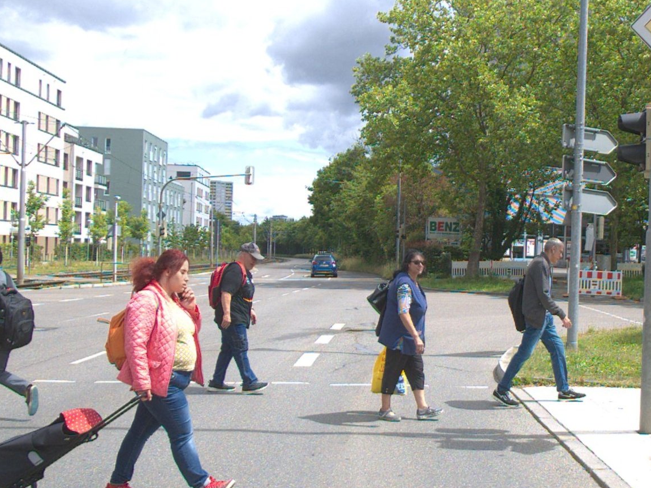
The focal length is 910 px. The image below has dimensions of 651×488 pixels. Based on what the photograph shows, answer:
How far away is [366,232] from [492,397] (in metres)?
63.7

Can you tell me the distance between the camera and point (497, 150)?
39672mm

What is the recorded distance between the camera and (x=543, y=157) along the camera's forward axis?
165 ft

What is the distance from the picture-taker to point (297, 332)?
57.3ft

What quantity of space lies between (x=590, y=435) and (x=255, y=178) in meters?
46.9

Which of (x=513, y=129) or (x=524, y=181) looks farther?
(x=524, y=181)

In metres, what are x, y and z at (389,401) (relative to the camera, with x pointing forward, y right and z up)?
(8.69, 0.62, -1.43)

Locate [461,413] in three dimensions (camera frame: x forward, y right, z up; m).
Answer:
(9.12, 1.37, -1.63)

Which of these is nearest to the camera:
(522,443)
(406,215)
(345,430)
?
(522,443)

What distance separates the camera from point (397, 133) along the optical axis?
4392 cm

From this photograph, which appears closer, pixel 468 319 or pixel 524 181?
pixel 468 319

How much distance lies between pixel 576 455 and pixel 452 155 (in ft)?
146

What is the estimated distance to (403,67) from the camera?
43.9 m

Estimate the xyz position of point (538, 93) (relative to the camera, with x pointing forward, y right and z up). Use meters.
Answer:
(40.46, 9.57, 6.46)

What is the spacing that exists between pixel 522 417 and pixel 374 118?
38050 mm

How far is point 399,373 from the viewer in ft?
28.3

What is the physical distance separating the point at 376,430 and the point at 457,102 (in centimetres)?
3513

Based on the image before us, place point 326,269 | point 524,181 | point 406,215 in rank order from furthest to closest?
1. point 326,269
2. point 406,215
3. point 524,181

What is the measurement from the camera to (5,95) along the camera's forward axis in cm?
8169

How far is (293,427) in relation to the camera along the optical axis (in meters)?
8.28

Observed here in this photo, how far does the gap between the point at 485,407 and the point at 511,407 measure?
0.27 meters

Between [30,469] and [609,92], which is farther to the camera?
[609,92]

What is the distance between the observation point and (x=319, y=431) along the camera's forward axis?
8228mm
